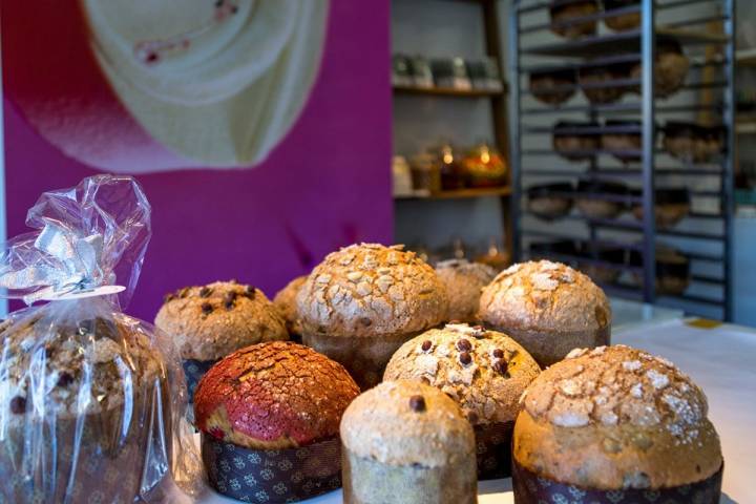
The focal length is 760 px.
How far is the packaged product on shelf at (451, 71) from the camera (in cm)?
409.0
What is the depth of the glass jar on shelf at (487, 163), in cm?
414.8
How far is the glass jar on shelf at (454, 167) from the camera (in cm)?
403.9
